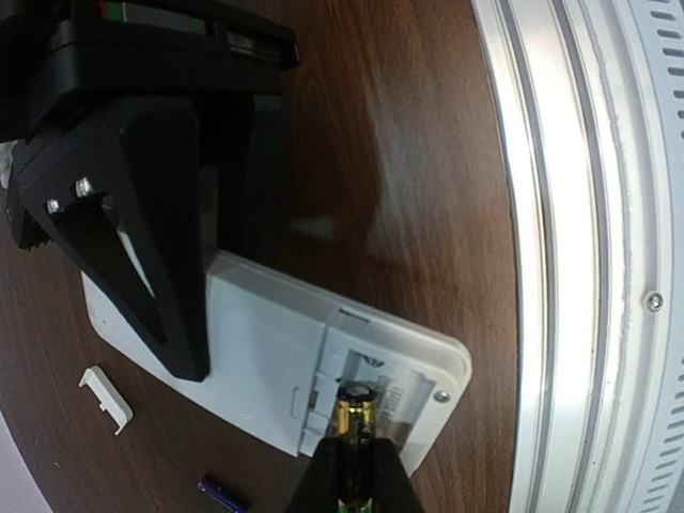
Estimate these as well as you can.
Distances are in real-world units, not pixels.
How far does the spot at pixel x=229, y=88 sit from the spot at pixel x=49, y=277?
Approximately 11.7 in
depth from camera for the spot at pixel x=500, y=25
Approximately 5.4 in
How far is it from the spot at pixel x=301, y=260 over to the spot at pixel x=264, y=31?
Approximately 4.5 in
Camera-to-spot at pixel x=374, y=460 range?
Approximately 3.1 in
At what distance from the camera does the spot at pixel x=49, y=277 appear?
Approximately 9.6 in
